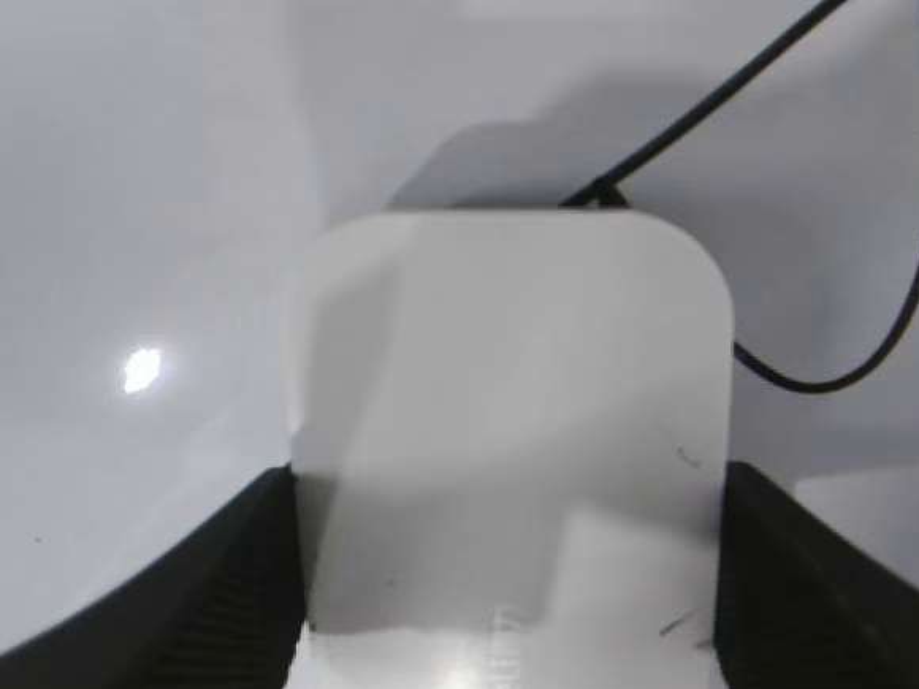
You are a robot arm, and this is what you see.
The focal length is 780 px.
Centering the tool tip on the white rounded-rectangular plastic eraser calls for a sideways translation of 0.2 centimetres right.
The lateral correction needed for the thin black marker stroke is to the right.
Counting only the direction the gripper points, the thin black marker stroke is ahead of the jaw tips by 2.3 centimetres.
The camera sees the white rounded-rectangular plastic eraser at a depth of 10.9 centimetres.
